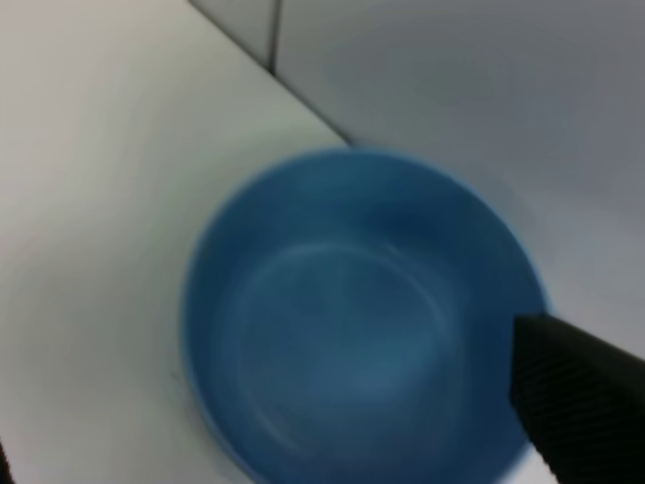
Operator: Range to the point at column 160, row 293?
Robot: 27.0 centimeters or so.
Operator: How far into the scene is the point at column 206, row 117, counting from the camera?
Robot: It's roughly 32.3 centimeters from the lens.
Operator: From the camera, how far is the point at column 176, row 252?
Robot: 28.4 centimeters from the camera.
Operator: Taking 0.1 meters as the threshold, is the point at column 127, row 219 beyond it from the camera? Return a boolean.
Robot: true
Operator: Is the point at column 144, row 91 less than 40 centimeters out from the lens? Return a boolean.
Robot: true
